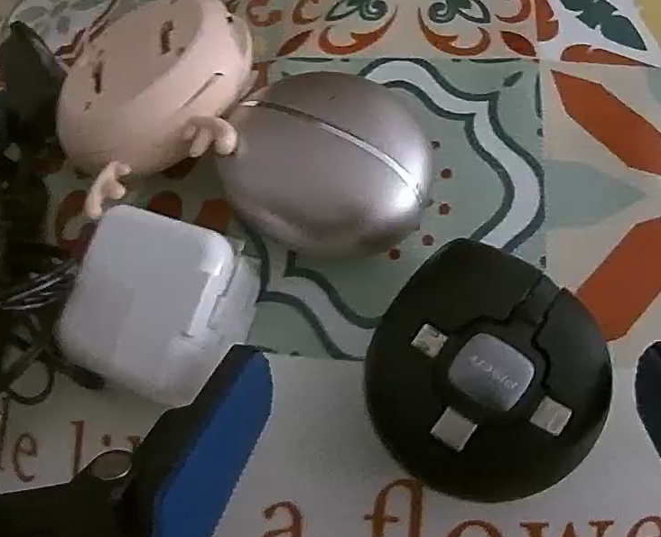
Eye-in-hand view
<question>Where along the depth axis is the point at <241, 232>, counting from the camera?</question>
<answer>About 165 mm.</answer>
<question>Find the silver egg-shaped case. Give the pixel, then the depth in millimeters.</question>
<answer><336, 168>, 133 mm</answer>
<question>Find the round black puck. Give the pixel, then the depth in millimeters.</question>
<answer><487, 383>, 106 mm</answer>
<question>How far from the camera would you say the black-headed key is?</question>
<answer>I can't tell, because I don't see any black-headed key.</answer>
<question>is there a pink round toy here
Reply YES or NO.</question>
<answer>YES</answer>
